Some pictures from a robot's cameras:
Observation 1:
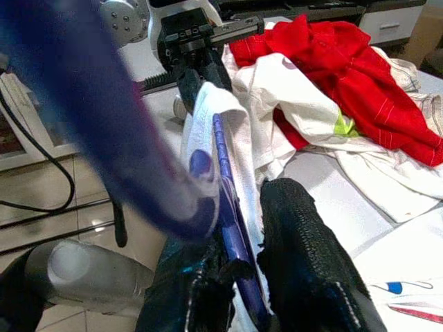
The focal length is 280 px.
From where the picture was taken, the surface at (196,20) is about 0.228 m away.
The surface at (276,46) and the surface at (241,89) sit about 0.097 m from each other.
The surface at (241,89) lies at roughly 0.422 m from the camera.
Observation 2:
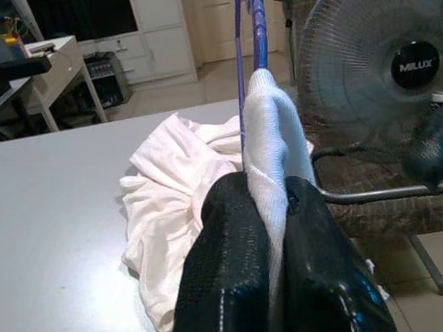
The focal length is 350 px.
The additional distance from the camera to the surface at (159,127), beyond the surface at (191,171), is 0.083 m.
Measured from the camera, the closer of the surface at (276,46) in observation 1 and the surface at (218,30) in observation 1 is the surface at (218,30) in observation 1.
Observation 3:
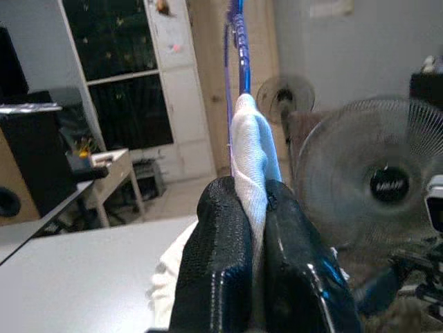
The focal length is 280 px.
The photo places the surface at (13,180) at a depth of 0.915 m.
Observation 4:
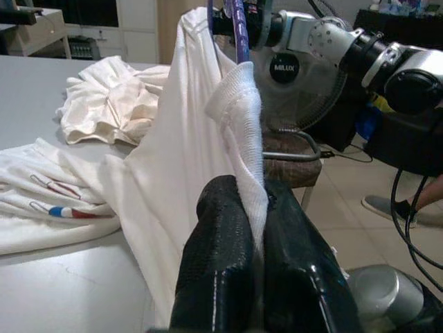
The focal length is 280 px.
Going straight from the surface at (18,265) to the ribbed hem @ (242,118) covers 0.308 m.
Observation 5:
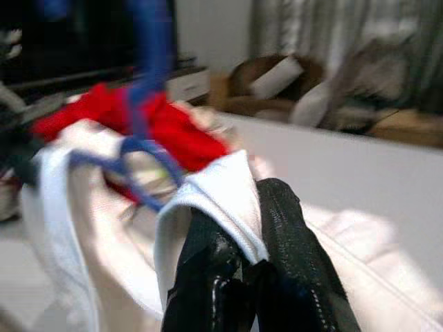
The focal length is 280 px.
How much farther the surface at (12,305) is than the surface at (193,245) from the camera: 0.228 m.
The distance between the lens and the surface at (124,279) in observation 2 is 0.415 m.
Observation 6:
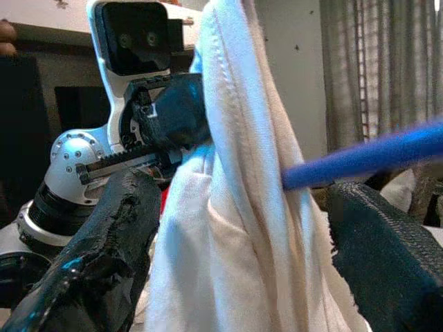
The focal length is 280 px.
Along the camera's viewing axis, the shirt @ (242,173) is 0.101 m out.
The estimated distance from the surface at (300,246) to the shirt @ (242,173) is 0.035 m.
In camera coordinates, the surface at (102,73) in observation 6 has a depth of 0.180 m.
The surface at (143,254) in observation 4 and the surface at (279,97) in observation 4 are 0.824 m apart.
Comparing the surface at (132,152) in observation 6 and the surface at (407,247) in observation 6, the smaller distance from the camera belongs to the surface at (407,247) in observation 6.
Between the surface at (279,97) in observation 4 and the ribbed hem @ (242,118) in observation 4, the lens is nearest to the ribbed hem @ (242,118) in observation 4.
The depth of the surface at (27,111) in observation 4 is 0.556 m.
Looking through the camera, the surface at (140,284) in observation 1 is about 0.486 m away.
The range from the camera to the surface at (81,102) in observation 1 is 0.074 m.
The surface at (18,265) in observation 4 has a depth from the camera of 0.277 m.
